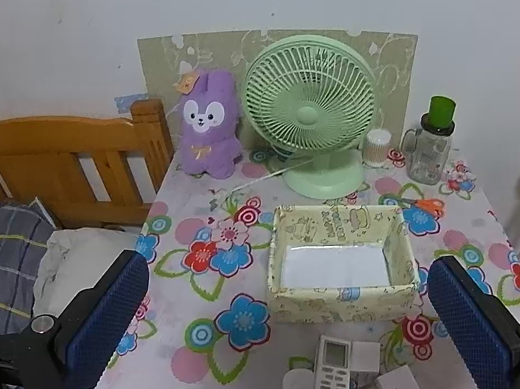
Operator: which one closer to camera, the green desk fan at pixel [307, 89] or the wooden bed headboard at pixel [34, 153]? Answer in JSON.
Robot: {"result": "green desk fan"}
